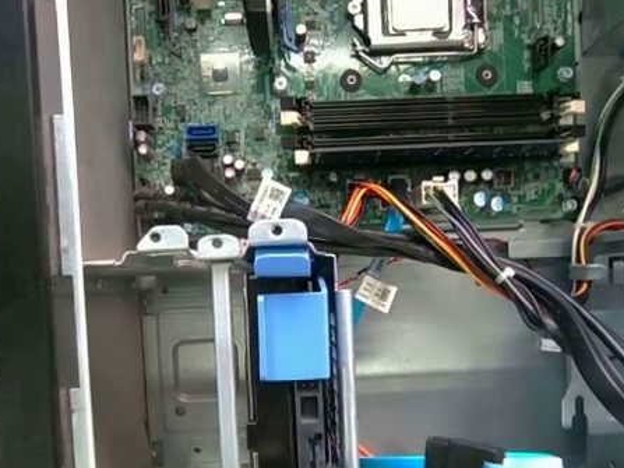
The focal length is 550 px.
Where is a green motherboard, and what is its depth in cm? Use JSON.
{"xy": [200, 74], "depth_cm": 30.0}
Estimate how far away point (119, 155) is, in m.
0.275
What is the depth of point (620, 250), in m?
0.262
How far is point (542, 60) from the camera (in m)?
0.297
